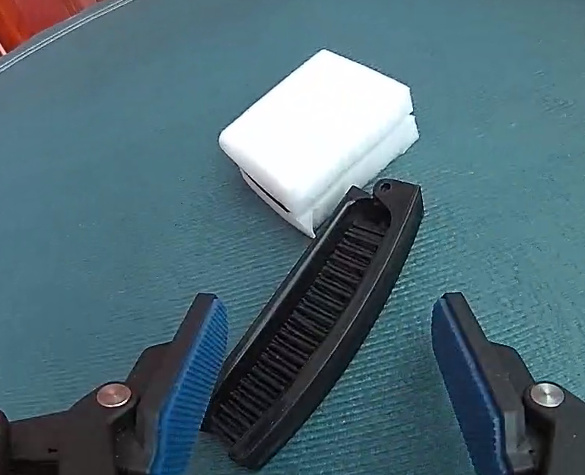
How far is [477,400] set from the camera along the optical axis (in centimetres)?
8.2

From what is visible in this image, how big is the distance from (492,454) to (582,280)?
82 millimetres

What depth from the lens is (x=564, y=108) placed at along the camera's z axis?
0.535ft

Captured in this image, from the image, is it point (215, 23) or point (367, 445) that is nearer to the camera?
point (367, 445)

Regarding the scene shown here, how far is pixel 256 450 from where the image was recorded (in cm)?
12.0

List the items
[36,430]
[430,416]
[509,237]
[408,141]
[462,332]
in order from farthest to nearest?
[408,141], [509,237], [430,416], [462,332], [36,430]

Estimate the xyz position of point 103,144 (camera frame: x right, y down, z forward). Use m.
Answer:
(-0.109, -0.051, 0.248)

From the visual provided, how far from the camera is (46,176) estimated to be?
250 mm

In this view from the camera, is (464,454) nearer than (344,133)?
Yes

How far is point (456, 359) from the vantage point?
98mm

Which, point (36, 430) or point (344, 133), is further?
point (344, 133)

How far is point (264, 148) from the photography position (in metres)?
0.162

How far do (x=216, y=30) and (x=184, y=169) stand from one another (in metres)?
0.130

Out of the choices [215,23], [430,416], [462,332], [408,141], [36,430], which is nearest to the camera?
[36,430]

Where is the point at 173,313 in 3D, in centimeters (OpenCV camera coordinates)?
(-4.4, 2.9, 16.8)

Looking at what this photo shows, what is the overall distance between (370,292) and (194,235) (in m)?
0.082

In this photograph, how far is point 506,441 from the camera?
0.069 m

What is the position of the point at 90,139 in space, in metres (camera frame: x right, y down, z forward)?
(-0.121, -0.055, 0.255)

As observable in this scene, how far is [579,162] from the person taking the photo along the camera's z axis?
0.148 m

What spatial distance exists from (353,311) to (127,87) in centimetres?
22.5

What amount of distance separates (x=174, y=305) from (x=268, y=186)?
57 mm

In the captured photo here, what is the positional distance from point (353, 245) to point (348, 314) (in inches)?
0.98

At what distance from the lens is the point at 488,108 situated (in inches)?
6.92
